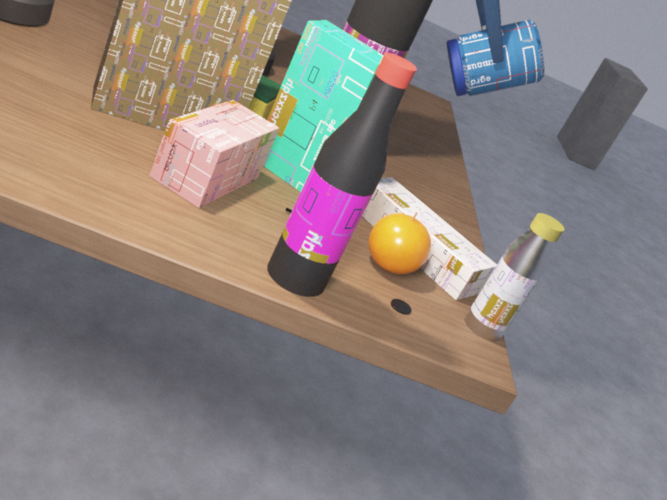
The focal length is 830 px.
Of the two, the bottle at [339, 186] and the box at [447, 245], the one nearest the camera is the bottle.
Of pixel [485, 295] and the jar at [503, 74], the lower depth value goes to pixel [485, 295].
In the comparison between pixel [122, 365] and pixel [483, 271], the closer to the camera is pixel [483, 271].
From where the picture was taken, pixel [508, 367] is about 82.3 centimetres away.
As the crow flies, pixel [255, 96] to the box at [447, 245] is 32.7 centimetres.
